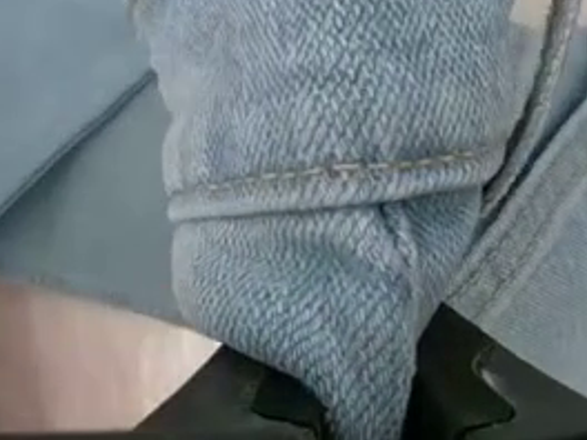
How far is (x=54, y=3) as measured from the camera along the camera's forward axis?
1.562 ft

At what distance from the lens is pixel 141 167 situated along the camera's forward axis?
46.8 centimetres

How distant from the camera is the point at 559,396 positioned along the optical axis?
0.065 metres

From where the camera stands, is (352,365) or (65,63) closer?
(352,365)

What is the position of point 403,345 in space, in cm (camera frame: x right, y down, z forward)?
(1.1, 1.2, 7.4)

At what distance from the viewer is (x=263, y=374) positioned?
7.0cm

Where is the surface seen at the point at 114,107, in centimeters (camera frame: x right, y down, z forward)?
(-11.8, -7.4, 46.5)

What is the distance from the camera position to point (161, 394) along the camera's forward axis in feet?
1.533

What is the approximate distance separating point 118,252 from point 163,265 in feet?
0.104

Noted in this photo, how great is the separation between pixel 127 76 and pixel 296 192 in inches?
16.15

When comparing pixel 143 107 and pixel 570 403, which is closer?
pixel 570 403

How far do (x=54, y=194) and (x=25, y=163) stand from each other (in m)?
0.032

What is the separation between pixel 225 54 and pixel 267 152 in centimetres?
1.5

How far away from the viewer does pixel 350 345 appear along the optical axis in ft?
0.239

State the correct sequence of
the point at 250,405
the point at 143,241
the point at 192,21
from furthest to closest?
the point at 143,241
the point at 192,21
the point at 250,405

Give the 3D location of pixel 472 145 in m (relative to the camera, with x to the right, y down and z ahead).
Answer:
(0.020, -0.009, 0.083)

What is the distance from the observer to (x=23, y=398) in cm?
48.1

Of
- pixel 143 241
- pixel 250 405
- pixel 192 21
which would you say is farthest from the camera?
pixel 143 241

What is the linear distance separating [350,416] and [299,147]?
29 millimetres

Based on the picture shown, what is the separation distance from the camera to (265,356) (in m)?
0.072

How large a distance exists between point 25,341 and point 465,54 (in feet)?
1.506

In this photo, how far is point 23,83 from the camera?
0.466 m

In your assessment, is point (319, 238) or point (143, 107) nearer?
point (319, 238)
